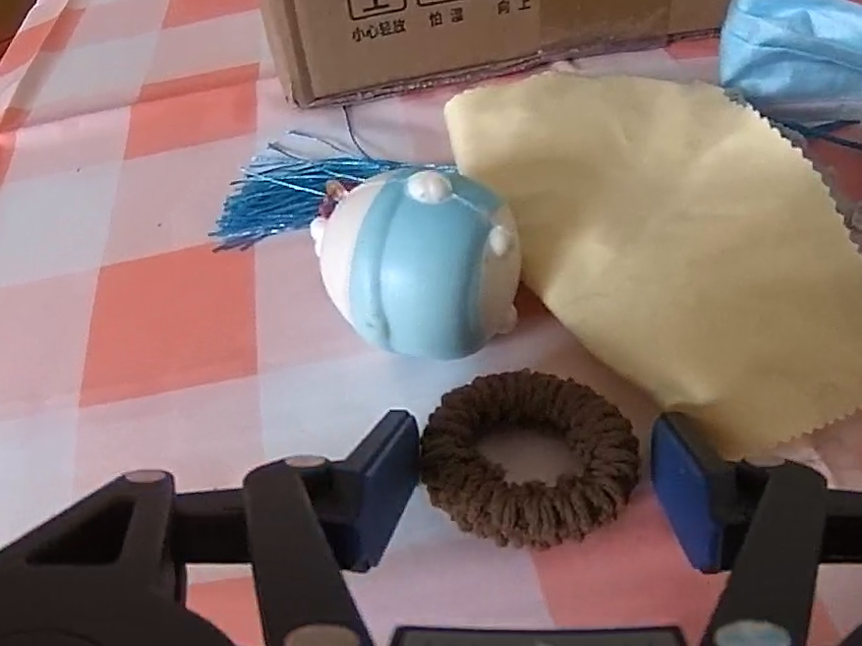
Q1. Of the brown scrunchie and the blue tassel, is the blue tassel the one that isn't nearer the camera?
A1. Yes

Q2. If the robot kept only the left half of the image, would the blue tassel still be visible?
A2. Yes

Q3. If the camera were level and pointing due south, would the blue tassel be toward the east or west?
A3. East

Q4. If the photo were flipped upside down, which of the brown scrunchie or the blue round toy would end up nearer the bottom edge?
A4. The blue round toy

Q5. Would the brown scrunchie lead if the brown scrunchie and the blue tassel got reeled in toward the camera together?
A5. Yes

